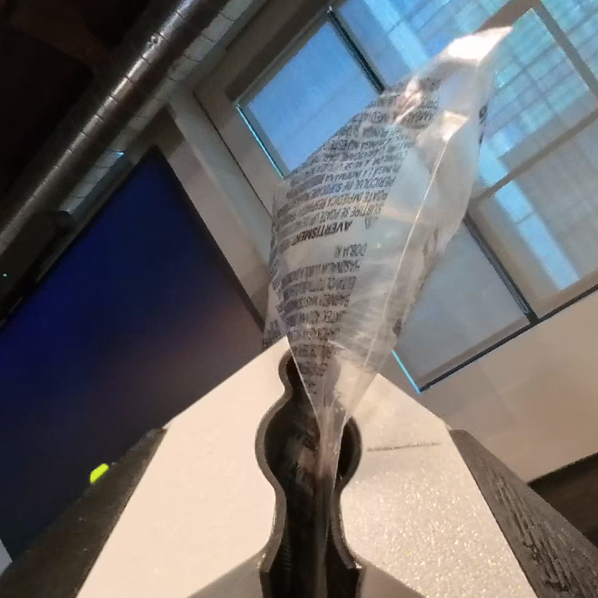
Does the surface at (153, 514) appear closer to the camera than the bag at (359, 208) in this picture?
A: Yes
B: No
A: Yes
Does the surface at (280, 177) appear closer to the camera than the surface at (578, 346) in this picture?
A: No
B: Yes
A: No
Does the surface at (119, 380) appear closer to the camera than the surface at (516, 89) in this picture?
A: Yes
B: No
A: Yes
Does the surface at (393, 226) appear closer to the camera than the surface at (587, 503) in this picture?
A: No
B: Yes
B: Yes
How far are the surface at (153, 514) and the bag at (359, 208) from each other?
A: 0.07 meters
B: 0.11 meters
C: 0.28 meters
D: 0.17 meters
A: 0.07 meters
